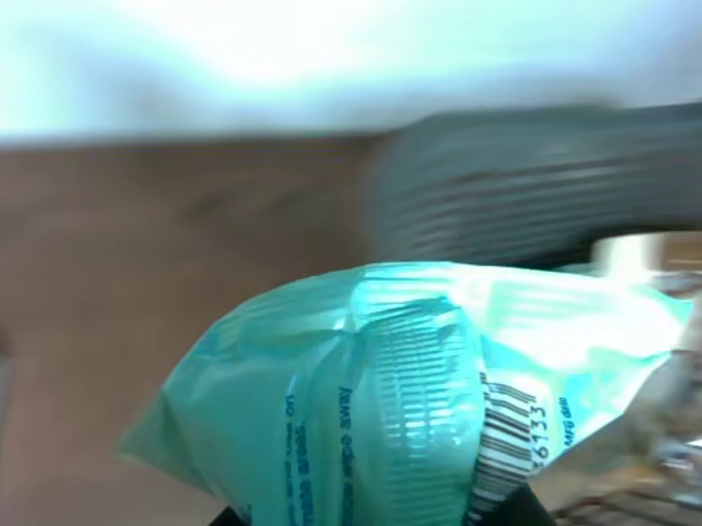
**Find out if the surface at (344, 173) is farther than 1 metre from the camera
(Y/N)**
N.

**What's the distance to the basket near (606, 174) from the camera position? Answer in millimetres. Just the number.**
396

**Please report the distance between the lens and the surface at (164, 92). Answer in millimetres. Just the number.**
476

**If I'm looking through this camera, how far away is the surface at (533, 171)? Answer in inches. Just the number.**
14.1

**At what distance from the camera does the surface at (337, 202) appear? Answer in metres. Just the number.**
0.577

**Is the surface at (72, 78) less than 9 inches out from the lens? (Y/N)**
N.

